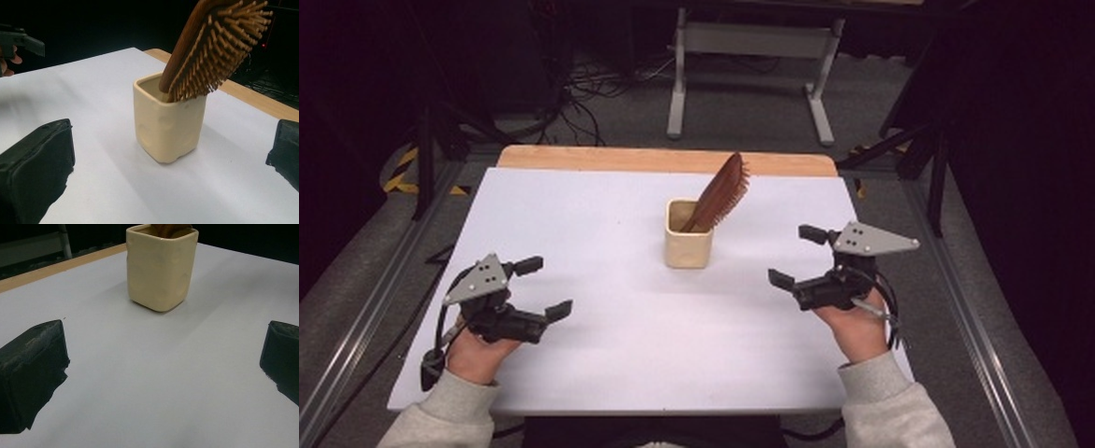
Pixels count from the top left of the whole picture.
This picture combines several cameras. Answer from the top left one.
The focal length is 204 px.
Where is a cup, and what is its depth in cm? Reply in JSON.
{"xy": [169, 123], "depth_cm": 24.8}
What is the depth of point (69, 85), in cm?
49.5
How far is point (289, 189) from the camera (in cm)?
26.9
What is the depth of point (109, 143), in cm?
33.6
